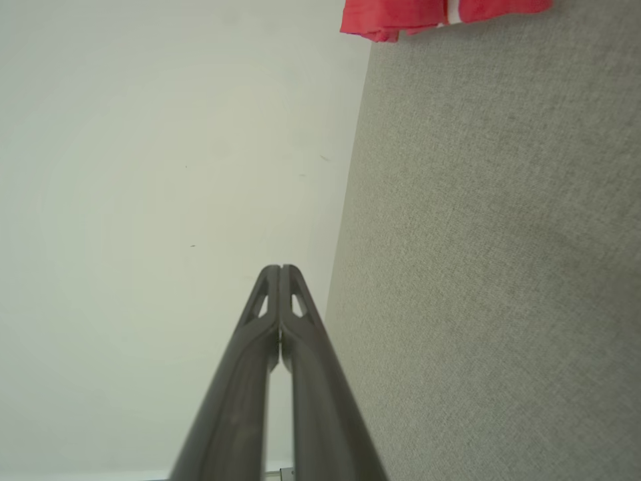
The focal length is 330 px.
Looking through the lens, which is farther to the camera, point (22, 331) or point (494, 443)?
point (22, 331)

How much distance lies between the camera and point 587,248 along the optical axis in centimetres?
12.7

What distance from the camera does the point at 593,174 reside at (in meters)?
0.124

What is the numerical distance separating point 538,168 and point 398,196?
0.132 meters

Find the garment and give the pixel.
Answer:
(439, 17)

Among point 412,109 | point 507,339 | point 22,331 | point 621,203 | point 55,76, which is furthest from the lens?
point 22,331

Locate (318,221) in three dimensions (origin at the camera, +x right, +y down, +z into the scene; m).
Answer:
(-0.006, -0.034, 0.588)

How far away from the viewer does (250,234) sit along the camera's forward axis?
571 mm

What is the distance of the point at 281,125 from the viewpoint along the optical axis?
506mm

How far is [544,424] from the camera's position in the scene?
145 mm

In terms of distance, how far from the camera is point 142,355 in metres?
0.626

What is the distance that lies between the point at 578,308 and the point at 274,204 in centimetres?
47.1

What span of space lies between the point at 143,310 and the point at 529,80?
0.640 meters

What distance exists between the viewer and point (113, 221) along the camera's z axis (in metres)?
0.504

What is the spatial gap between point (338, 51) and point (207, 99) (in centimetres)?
20.1

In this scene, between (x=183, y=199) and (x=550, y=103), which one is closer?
(x=550, y=103)

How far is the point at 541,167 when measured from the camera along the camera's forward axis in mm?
144

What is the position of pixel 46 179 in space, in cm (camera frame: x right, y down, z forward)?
(-41.4, -9.3, 45.3)
